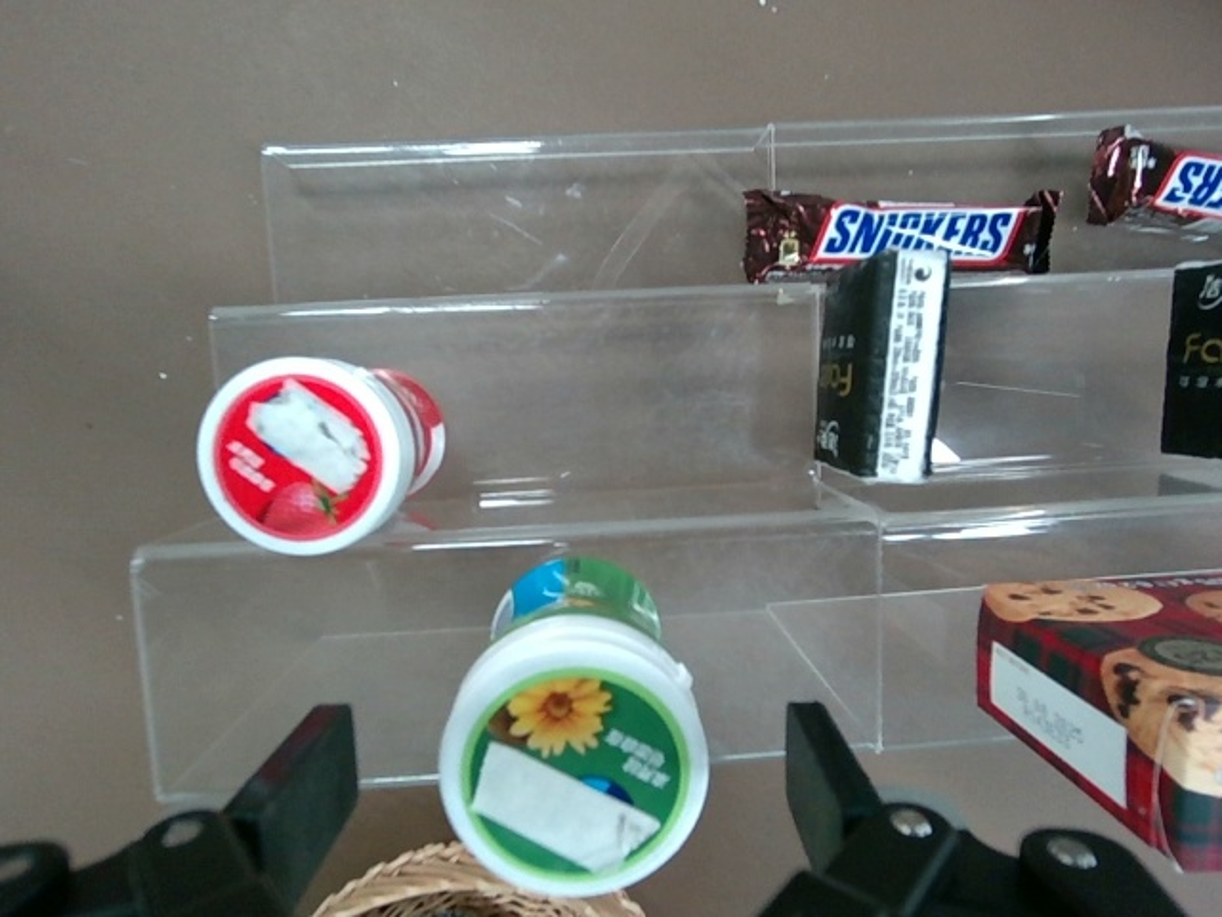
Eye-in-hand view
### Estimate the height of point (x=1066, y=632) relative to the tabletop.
0.190 meters

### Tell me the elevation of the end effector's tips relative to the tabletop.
0.222 meters

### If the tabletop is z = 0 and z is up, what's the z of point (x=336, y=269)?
0.000 meters

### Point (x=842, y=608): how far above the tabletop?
0.144 meters

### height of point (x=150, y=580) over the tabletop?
0.152 meters

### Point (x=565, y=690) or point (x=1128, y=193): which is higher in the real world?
Point (x=565, y=690)

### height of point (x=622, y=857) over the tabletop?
0.232 meters

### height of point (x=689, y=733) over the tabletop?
0.231 meters

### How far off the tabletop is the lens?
0.372 meters

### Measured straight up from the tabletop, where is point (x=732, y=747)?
0.143 meters

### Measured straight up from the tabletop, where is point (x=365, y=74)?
0.000 meters

